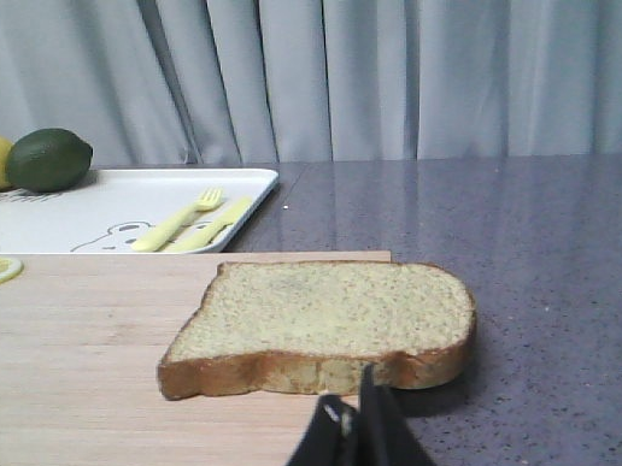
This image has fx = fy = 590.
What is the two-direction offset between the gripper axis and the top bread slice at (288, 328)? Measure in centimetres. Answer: left by 3.1, down by 5.2
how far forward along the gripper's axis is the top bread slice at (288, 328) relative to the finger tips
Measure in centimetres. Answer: 15.8
